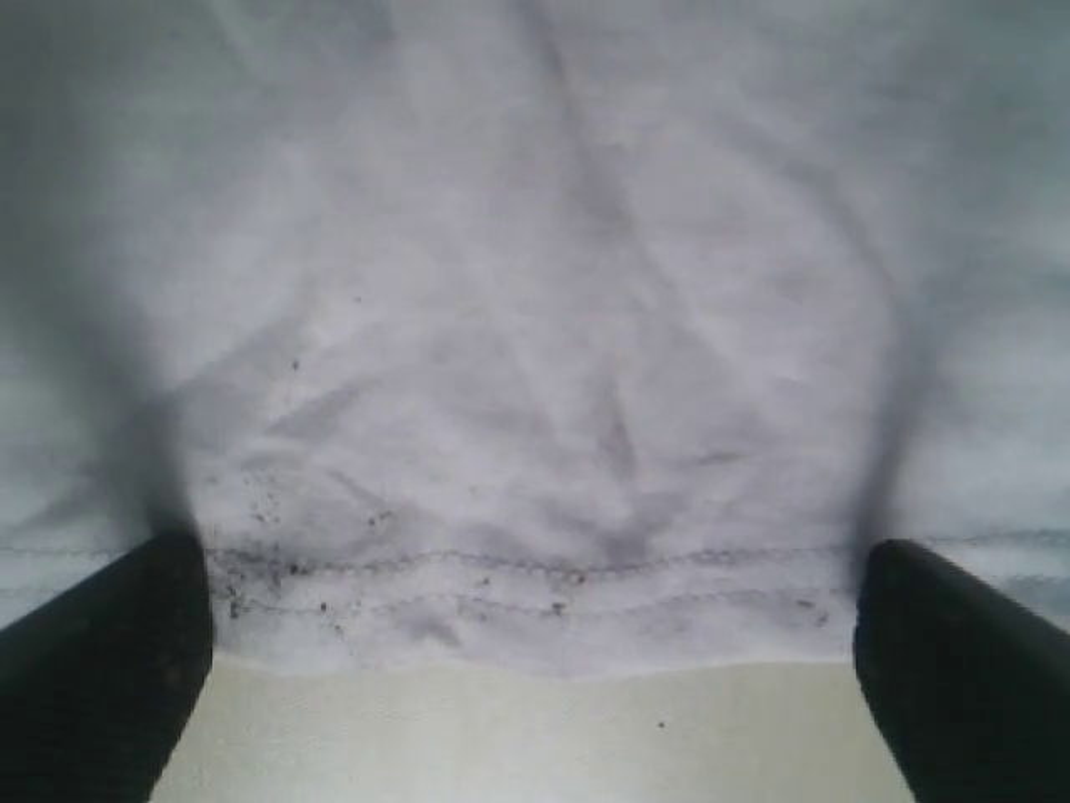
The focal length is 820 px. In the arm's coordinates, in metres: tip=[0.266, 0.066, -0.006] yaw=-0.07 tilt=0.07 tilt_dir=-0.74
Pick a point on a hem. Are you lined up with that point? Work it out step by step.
Hem: pixel (537, 577)
Spot straight below the gripper: (542, 583)
Gap right in the image ≈ -0.001 m
Gap up in the image ≈ 0.001 m
Image right, in the arm's axes = (cos(yaw), sin(yaw)) = (cos(-0.07), sin(-0.07)) = (0.998, -0.070)
Image up, in the arm's axes = (-sin(yaw), cos(yaw)) = (0.070, 0.998)
Move = gap right * image right + gap up * image up = -0.001 * (0.998, -0.070) + 0.001 * (0.070, 0.998) = (-0.001, 0.001) m
Goal = tip + move = (0.266, 0.066) + (-0.001, 0.001) = (0.265, 0.067) m
Distance to move = sqrt((-0.001)^2 + 0.001^2) = 0.001 m
Lined up (within 0.02 m)? 0.001 < 0.02, so yes
